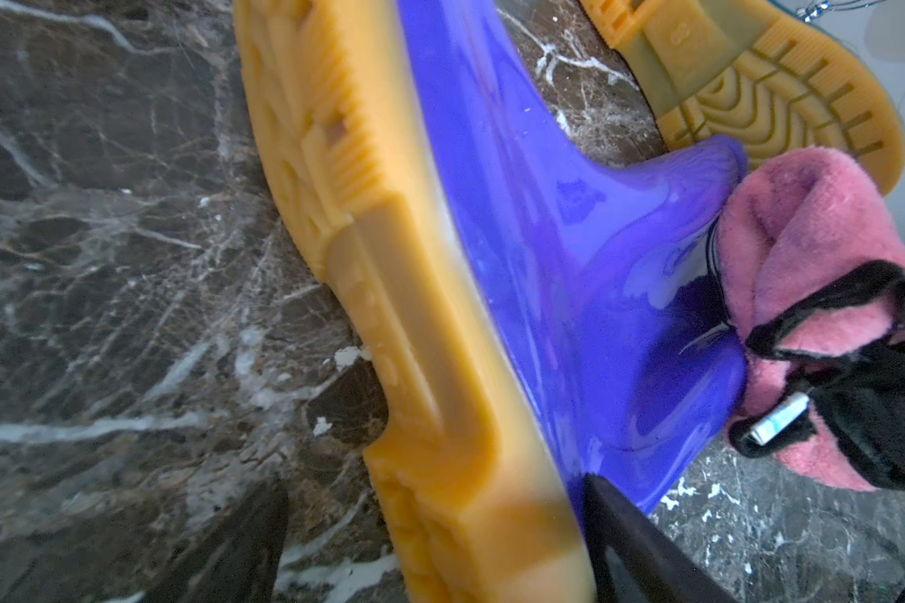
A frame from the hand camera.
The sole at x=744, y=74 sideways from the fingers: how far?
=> For the sole at x=744, y=74: 19.0 cm to the right.
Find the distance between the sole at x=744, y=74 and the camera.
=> 20.5 cm, roughly.
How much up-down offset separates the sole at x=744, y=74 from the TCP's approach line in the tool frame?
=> 11.1 cm up relative to the gripper axis.
